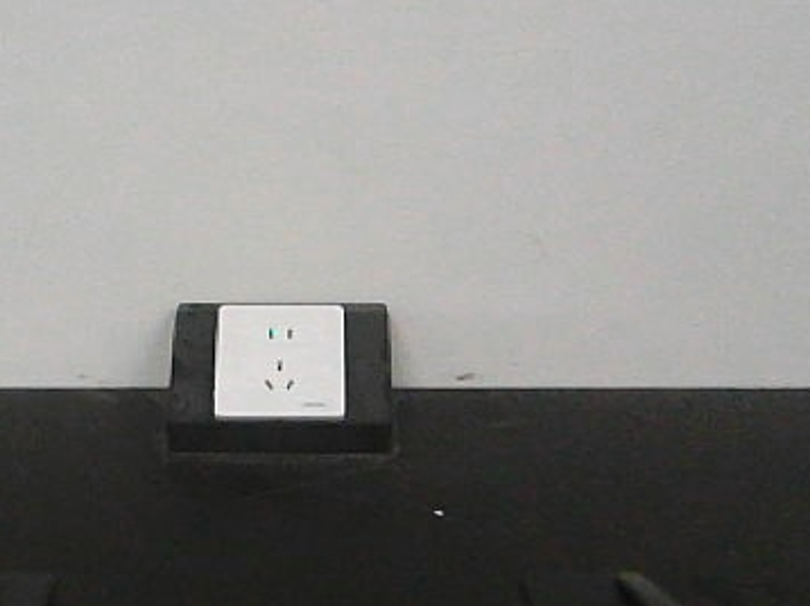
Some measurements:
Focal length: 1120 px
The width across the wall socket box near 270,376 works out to 144 mm.
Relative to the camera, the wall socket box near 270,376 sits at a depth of 735 mm.
